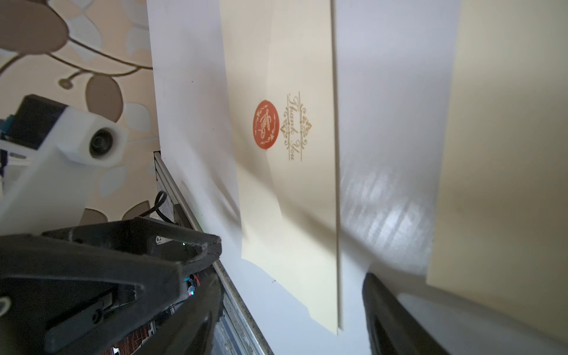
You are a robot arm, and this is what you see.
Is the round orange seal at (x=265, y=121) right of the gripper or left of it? left
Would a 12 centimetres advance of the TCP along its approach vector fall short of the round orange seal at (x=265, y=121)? no
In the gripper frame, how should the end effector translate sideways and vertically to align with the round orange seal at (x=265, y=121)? left by 1.7 centimetres, then up by 5.7 centimetres
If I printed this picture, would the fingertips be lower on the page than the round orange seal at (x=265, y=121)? yes
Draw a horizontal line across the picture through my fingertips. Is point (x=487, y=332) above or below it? below
